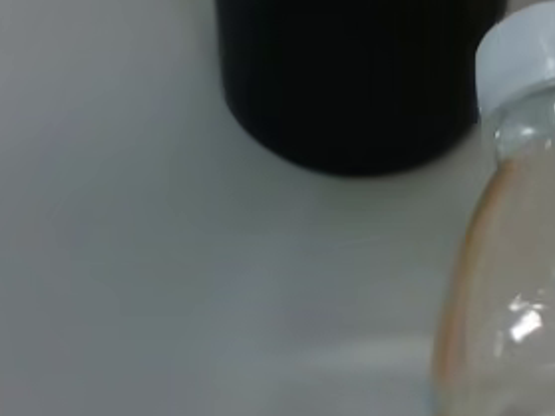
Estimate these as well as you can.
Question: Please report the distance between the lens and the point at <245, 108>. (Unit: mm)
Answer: Estimated at 330 mm.

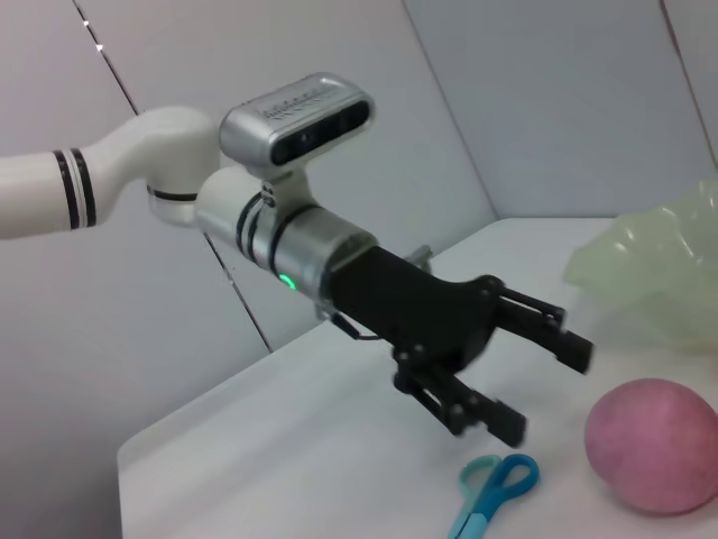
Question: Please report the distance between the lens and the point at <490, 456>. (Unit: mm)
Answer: Estimated at 447 mm.

